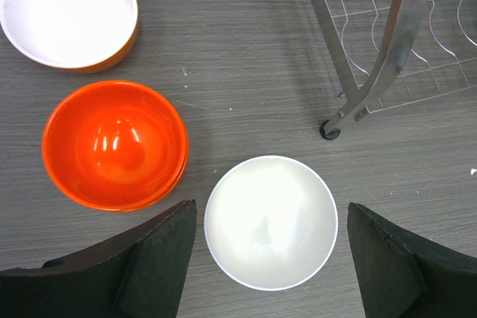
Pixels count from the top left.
* **fingertip closer (the white bowl at (270, 219) or the orange bowl at (115, 143)):** white bowl
